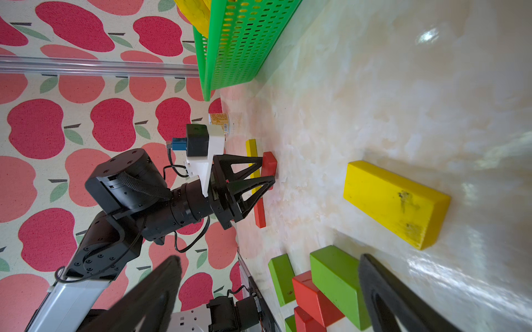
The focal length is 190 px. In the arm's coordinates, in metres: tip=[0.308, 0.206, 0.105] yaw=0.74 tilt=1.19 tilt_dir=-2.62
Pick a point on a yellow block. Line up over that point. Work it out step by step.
Yellow block: pixel (407, 206)
Going straight down, the gripper lands at: (383, 228)
Gap right in the picture ~ 0.012 m
Gap up in the picture ~ 0.021 m
Picture right, in the arm's axes = (cos(yaw), sin(yaw)) = (cos(0.74), sin(0.74)) = (0.738, 0.674)
Picture up, in the arm's axes = (-sin(yaw), cos(yaw)) = (-0.674, 0.738)
Move = gap right * picture right + gap up * picture up = 0.012 * (0.738, 0.674) + 0.021 * (-0.674, 0.738) = (-0.005, 0.024) m
Target = tip + move = (0.308, 0.206) + (-0.005, 0.024) = (0.303, 0.230) m
Distance to move = sqrt((-0.005)**2 + 0.024**2) = 0.025 m
Lined up before the move (within 0.02 m)? 0.025 >= 0.02, so no
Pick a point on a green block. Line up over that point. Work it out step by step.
Green block: pixel (333, 266)
Going straight down, the gripper lands at: (383, 228)
Gap right in the picture ~ -0.032 m
Gap up in the picture ~ -0.054 m
Picture right, in the arm's axes = (cos(yaw), sin(yaw)) = (cos(0.74), sin(0.74)) = (0.738, 0.674)
Picture up, in the arm's axes = (-sin(yaw), cos(yaw)) = (-0.674, 0.738)
Move = gap right * picture right + gap up * picture up = -0.032 * (0.738, 0.674) + (-0.054) * (-0.674, 0.738) = (0.013, -0.061) m
Target = tip + move = (0.308, 0.206) + (0.013, -0.061) = (0.321, 0.145) m
Distance to move = sqrt(0.013**2 + (-0.061)**2) = 0.062 m
Lined up before the move (within 0.02 m)? 0.062 >= 0.02, so no
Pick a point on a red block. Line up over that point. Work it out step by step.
Red block: pixel (311, 299)
Going straight down, the gripper lands at: (383, 228)
Gap right in the picture ~ -0.054 m
Gap up in the picture ~ -0.111 m
Picture right, in the arm's axes = (cos(yaw), sin(yaw)) = (cos(0.74), sin(0.74)) = (0.738, 0.674)
Picture up, in the arm's axes = (-sin(yaw), cos(yaw)) = (-0.674, 0.738)
Move = gap right * picture right + gap up * picture up = -0.054 * (0.738, 0.674) + (-0.111) * (-0.674, 0.738) = (0.035, -0.118) m
Target = tip + move = (0.308, 0.206) + (0.035, -0.118) = (0.343, 0.088) m
Distance to move = sqrt(0.035**2 + (-0.118)**2) = 0.123 m
Lined up before the move (within 0.02 m)? 0.123 >= 0.02, so no
